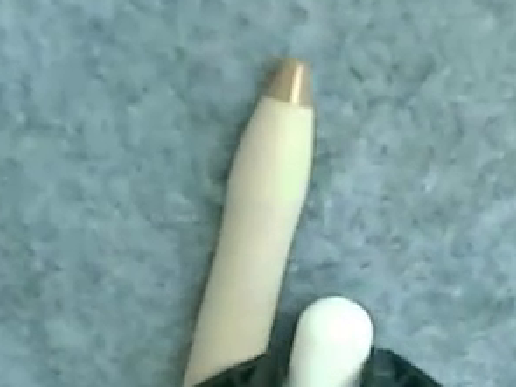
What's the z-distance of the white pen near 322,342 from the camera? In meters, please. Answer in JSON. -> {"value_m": 0.115}
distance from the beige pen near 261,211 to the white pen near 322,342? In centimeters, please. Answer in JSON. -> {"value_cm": 2.2}
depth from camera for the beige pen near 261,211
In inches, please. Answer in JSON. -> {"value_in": 4.3}
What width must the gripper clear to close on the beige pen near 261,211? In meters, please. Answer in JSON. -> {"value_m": 0.010}
